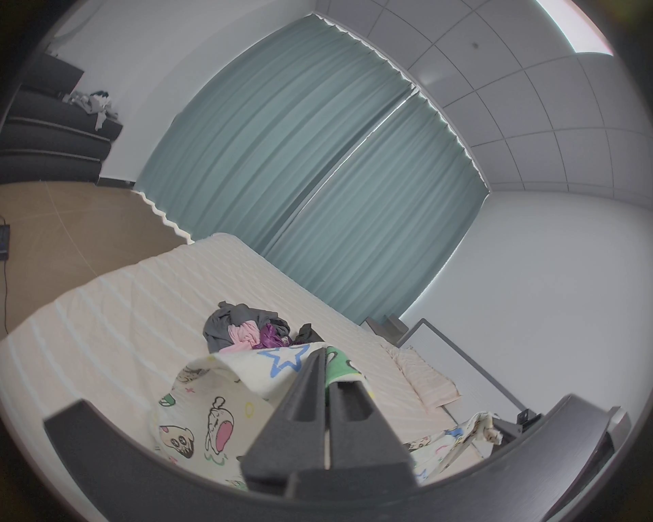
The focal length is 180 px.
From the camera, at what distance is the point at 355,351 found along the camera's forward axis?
3.245ft

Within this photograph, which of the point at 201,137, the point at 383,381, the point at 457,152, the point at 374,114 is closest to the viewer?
the point at 383,381

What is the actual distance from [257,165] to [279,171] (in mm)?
201

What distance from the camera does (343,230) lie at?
1.65m

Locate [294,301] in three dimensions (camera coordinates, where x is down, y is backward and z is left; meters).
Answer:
(0.244, -1.024, 0.183)

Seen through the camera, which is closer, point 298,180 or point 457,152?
point 298,180

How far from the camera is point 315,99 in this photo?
128.9cm

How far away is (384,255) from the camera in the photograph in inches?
70.72

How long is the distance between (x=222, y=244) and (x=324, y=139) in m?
1.26

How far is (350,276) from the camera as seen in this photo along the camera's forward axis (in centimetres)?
178.8

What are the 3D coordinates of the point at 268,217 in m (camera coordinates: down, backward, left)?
(-0.386, -1.510, 0.509)

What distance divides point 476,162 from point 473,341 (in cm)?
217.5

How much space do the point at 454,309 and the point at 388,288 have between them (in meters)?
0.75

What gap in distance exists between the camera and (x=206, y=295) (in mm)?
519

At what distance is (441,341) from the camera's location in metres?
1.39

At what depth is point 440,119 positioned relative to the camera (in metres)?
1.51

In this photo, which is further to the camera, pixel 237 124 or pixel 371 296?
pixel 371 296

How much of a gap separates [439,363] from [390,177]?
5.967ft

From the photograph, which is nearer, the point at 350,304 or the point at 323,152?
the point at 323,152

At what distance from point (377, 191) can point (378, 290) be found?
1.04m

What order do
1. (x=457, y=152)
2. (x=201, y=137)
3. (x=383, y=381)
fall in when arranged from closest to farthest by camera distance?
(x=383, y=381) → (x=201, y=137) → (x=457, y=152)

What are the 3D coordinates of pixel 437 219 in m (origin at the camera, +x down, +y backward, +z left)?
(-0.479, -1.799, -1.289)

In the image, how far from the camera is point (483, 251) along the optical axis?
5.116 feet
